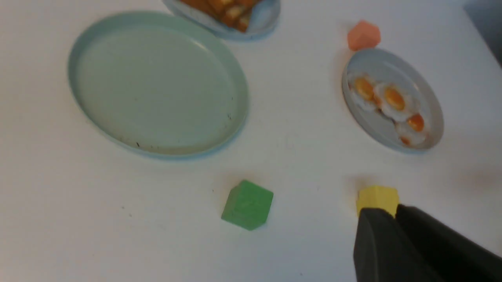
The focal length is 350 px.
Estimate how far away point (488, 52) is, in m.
0.804
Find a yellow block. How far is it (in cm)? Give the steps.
Location: (377, 197)
Edge pixels: (356, 201), (399, 201)
Size in pixels = 399 - 356 = 43 px
Physical size ≈ 4.8 cm
Distance = focal length * physical size / size in pixels = 350 * 4.8 / 43 = 39.1 cm
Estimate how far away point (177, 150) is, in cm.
35.5
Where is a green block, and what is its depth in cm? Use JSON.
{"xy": [246, 204], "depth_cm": 32.2}
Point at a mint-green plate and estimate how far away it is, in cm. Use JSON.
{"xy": [156, 85], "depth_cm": 37.9}
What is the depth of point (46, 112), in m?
0.320
